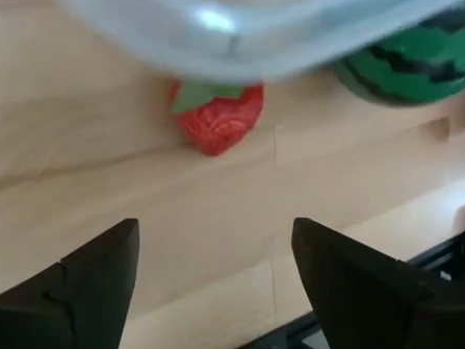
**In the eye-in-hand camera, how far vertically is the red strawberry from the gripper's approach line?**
39mm up

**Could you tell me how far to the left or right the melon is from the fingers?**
66mm right

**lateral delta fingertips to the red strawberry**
1mm left

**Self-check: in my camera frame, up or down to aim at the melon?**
up

